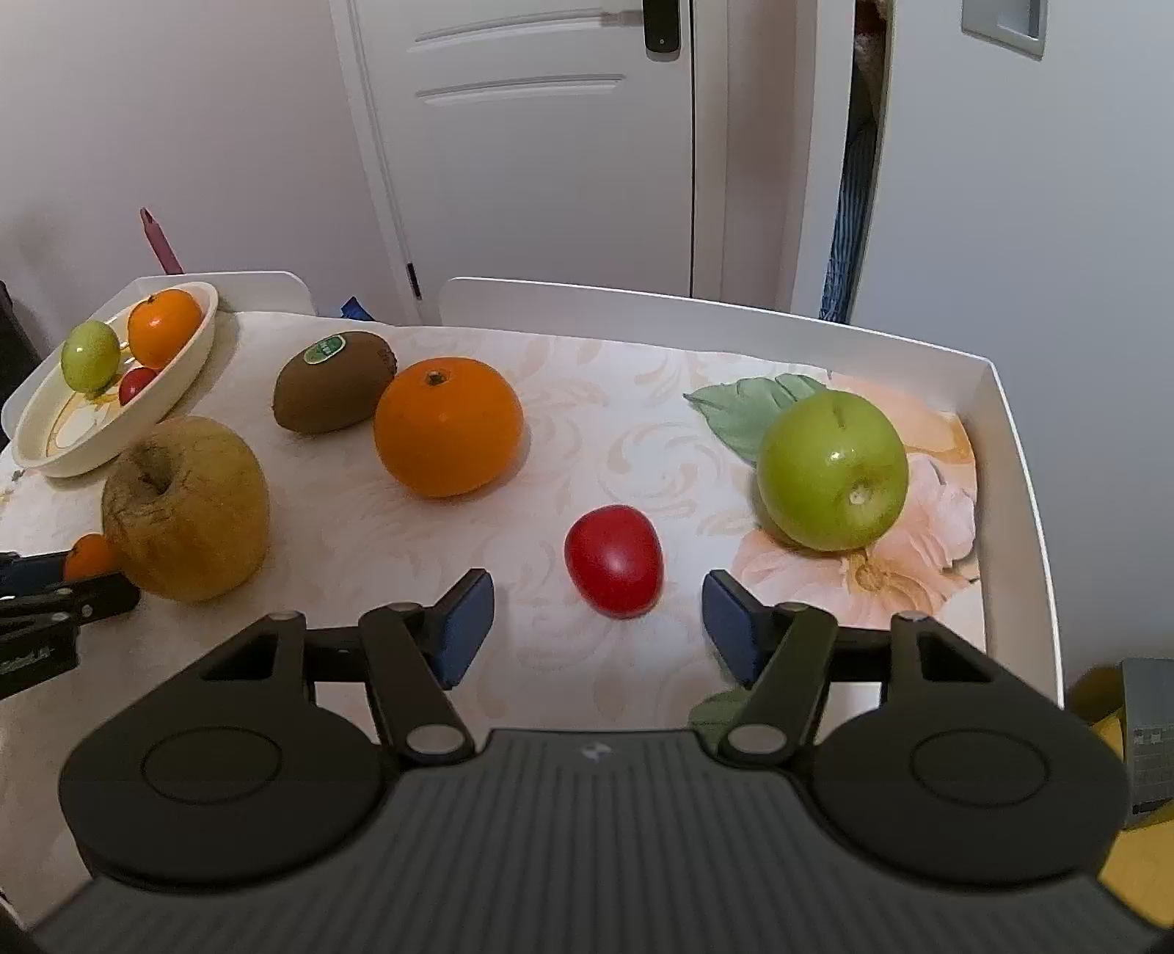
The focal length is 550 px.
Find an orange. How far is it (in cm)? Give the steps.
Pixel: (450, 415)
Endpoints: (448, 357), (448, 496)
Apparent span = 496 - 357 = 139 px
Actual span: about 5.1 cm
Distance = focal length * actual span / apparent span = 550 * 5.1 / 139 = 20.2 cm
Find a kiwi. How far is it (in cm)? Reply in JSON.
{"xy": [332, 385], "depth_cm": 22.0}
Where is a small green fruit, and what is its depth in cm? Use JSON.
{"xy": [833, 468], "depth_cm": 15.4}
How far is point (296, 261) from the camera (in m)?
1.047
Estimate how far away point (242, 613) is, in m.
0.172
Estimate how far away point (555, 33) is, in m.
0.815
